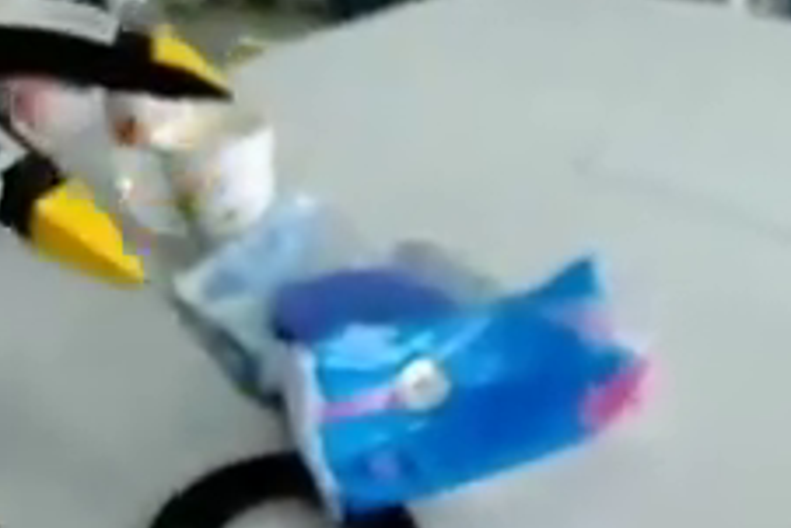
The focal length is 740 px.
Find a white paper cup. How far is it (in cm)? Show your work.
Pixel: (218, 155)
Endpoints: (174, 189), (275, 148)
Size in the image = √((275 - 174)² + (189 - 148)²) = 109 px
Physical size ≈ 6.3 cm
Distance from the camera = focal length · physical size / size in the image = 740 · 6.3 / 109 = 42.8 cm
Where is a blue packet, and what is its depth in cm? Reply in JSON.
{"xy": [404, 410], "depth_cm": 26.8}
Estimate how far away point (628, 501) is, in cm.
26.5
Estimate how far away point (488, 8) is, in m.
0.971
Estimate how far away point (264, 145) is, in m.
0.422
